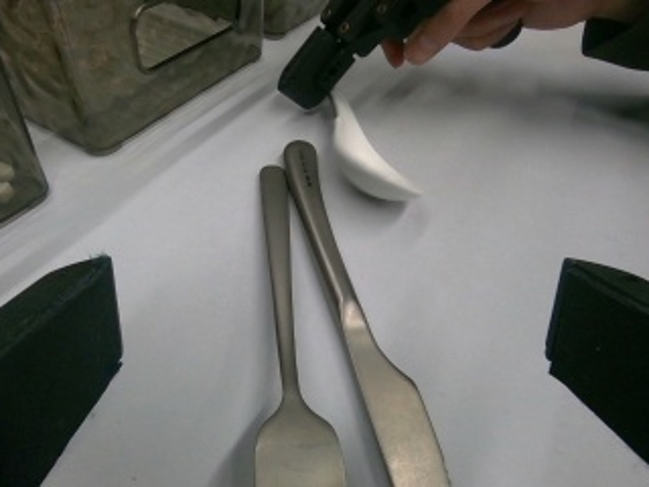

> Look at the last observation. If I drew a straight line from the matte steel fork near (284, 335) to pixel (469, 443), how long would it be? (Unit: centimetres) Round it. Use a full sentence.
Between the matte steel fork near (284, 335) and pixel (469, 443), the distance is 7 cm.
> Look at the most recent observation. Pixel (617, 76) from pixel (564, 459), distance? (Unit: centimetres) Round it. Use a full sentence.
Pixel (564, 459) lies at a distance from pixel (617, 76) of about 32 cm.
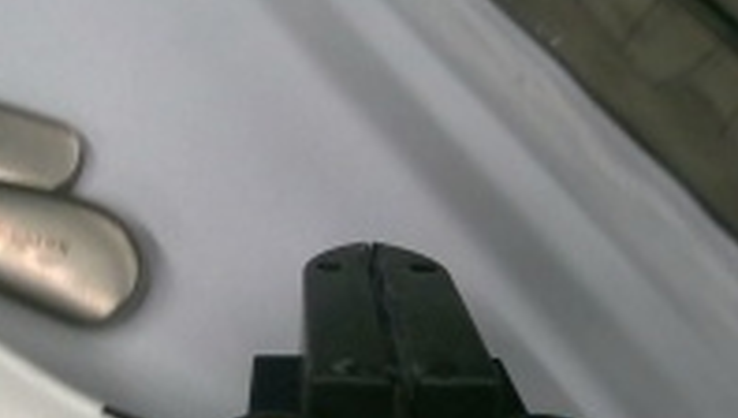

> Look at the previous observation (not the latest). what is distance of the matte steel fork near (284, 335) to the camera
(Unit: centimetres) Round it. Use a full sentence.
The camera is separated from the matte steel fork near (284, 335) by 16 cm.
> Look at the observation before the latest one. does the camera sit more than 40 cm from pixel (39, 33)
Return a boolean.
False
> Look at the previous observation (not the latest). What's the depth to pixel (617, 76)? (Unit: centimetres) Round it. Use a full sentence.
In camera coordinates, pixel (617, 76) has a depth of 36 cm.
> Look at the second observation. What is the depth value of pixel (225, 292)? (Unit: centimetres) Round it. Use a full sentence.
The camera is separated from pixel (225, 292) by 12 cm.
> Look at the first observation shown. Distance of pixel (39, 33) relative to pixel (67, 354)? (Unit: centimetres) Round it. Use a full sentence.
The estimated distance from pixel (39, 33) to pixel (67, 354) is 17 cm.
